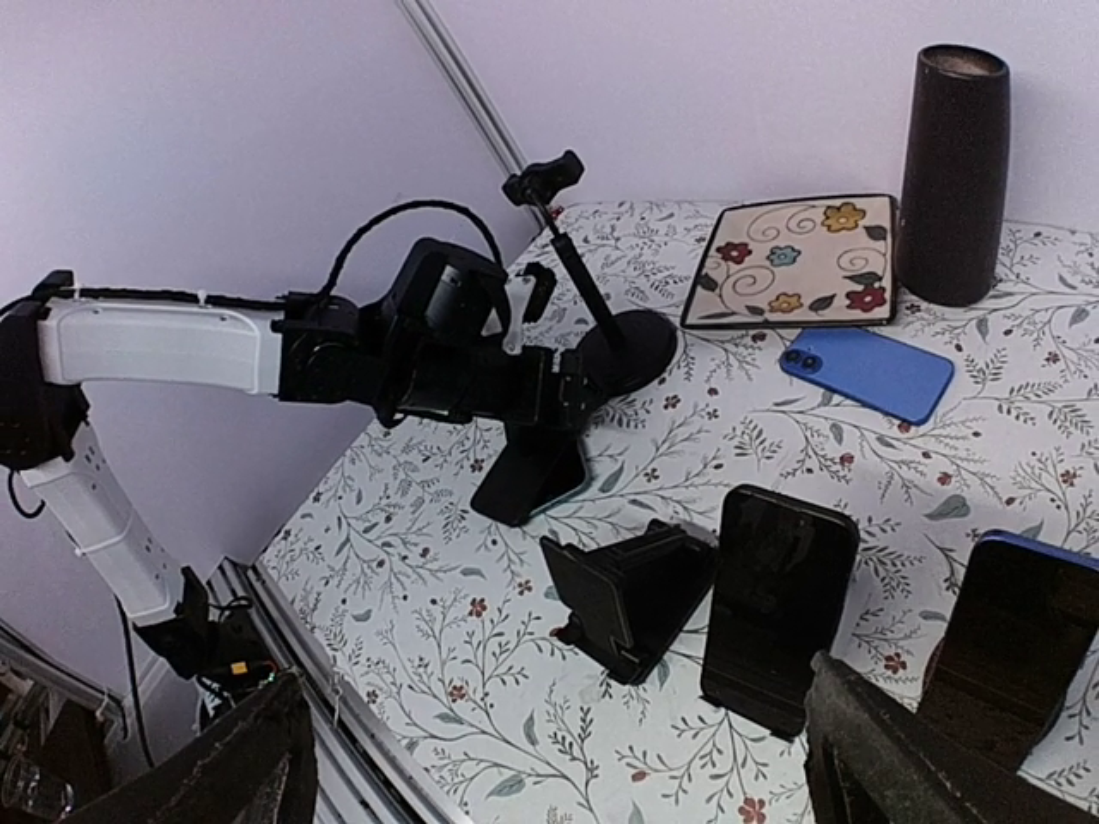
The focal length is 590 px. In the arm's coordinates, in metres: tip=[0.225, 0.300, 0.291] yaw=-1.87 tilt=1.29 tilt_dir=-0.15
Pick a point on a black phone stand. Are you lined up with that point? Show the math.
Black phone stand: at (615, 579)
Going straight down, the gripper lands at: (780, 812)
Gap right in the picture ~ -0.055 m
Gap up in the picture ~ 0.133 m
Picture right, in the arm's axes = (cos(yaw), sin(yaw)) = (cos(-1.87), sin(-1.87)) = (-0.295, -0.956)
Picture up, in the arm's axes = (-sin(yaw), cos(yaw)) = (0.956, -0.295)
Move = gap right * picture right + gap up * picture up = -0.055 * (-0.295, -0.956) + 0.133 * (0.956, -0.295) = (0.143, 0.013) m
New position = tip + move = (0.225, 0.300) + (0.143, 0.013) = (0.368, 0.313) m
Distance to move = sqrt(0.143**2 + 0.013**2) = 0.144 m
Lined up (within 0.02 m)? 0.144 >= 0.02, so no
